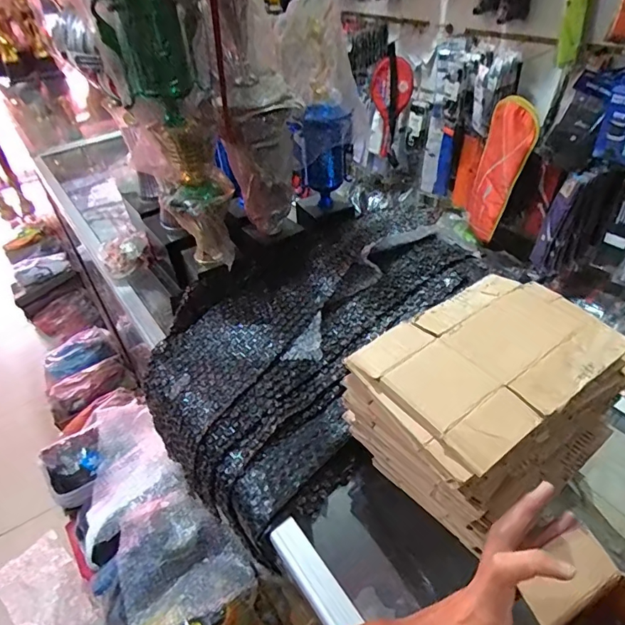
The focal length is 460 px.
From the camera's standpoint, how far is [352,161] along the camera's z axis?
257.8 cm

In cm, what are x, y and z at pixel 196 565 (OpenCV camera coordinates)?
(-24.4, 53.7, 97.8)

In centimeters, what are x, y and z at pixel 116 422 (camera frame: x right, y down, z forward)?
(-53.0, 29.9, 126.9)

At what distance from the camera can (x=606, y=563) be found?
1.094 ft

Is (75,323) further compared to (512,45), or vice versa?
(75,323)

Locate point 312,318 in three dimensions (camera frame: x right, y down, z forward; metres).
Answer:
(0.000, 0.009, 0.614)

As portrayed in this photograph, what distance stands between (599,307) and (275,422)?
175.1 centimetres

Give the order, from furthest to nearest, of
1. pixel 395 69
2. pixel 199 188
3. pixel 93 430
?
pixel 395 69 > pixel 93 430 > pixel 199 188

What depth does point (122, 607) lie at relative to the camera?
957mm

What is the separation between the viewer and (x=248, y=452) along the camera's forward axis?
52.6 centimetres

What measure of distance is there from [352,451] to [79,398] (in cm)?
159.3

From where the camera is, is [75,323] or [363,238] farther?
[75,323]

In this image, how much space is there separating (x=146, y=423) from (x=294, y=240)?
76.3 centimetres

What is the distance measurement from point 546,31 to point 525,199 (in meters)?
0.621

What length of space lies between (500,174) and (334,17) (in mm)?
1453

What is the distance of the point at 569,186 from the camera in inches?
65.24

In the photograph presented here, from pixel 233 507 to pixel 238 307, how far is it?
27.2 centimetres

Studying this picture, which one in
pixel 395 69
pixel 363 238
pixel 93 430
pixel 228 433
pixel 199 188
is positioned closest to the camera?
pixel 228 433

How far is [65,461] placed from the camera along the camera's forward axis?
1175 millimetres

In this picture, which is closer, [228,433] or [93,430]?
[228,433]

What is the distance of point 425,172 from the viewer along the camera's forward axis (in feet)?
7.874

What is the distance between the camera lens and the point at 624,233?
169.8 cm

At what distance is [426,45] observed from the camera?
7.204 feet
